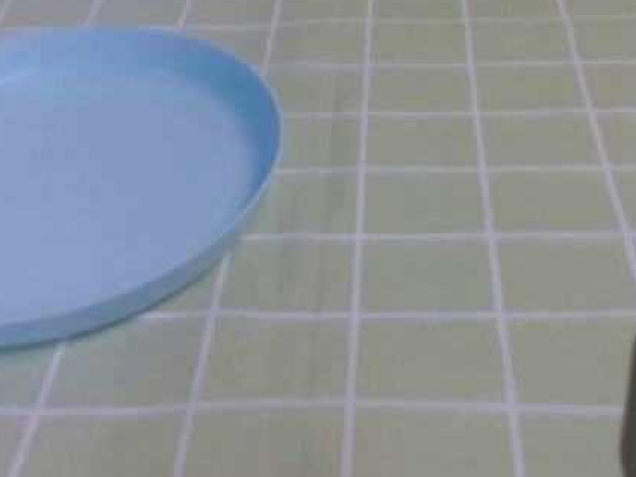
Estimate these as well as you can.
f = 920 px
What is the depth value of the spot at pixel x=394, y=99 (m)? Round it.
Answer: The spot at pixel x=394, y=99 sits about 0.42 meters away.
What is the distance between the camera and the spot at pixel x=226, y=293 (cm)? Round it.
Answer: The depth is 33 centimeters.
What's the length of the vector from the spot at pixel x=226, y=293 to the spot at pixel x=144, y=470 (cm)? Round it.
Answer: 8 centimeters or so.
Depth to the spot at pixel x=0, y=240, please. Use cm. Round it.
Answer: I'd estimate 36 centimeters.
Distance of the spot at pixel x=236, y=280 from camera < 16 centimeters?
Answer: no
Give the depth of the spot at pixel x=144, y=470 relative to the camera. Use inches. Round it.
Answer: Estimated at 11 inches.
